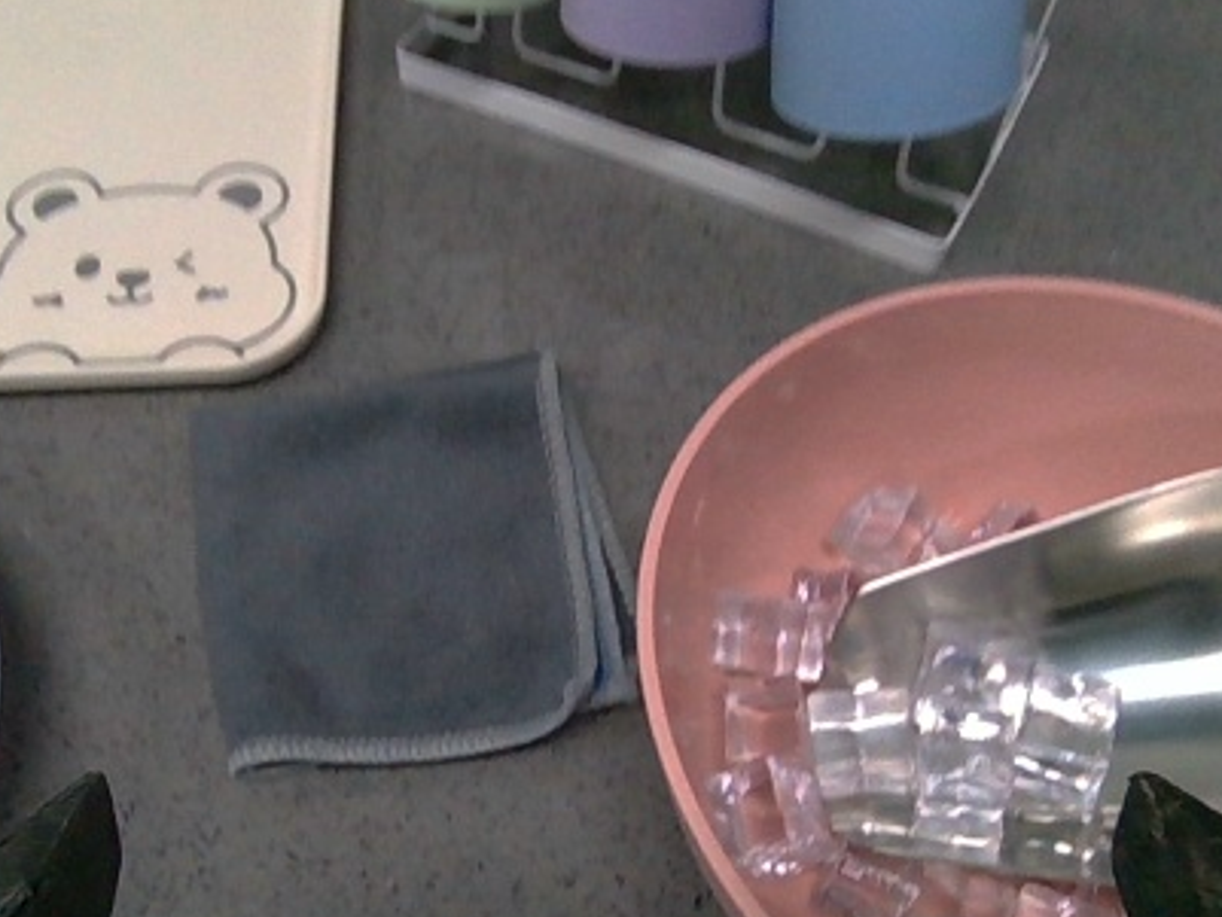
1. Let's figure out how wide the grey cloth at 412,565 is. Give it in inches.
4.9 inches
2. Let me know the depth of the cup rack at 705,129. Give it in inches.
18.1 inches
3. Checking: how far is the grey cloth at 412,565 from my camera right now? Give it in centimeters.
35.7 centimeters
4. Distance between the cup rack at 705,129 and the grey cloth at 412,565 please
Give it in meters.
0.219 meters
